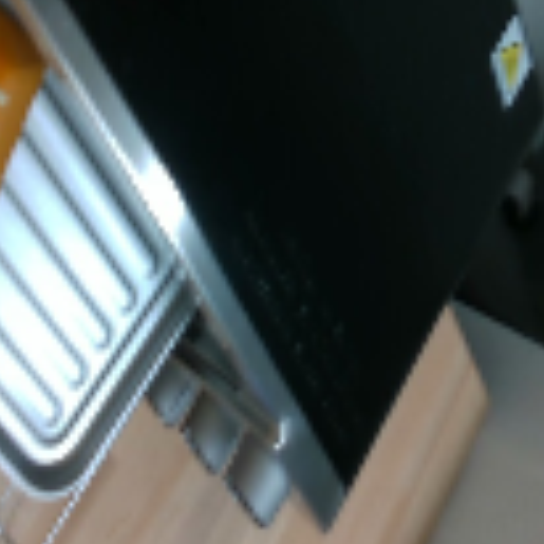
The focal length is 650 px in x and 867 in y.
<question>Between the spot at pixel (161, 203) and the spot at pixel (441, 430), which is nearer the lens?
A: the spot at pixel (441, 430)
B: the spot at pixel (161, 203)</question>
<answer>B</answer>
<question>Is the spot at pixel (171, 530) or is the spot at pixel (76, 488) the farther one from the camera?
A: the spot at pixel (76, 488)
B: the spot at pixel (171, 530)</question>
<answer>B</answer>
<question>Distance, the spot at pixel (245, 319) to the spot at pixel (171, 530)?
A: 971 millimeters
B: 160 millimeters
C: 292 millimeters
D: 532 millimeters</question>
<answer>C</answer>
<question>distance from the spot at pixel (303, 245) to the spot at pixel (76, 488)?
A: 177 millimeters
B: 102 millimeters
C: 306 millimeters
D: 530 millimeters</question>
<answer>A</answer>
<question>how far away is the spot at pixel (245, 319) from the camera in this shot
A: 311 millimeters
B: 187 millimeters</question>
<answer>A</answer>
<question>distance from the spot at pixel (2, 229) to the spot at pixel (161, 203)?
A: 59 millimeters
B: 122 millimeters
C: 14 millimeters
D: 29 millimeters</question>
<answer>B</answer>
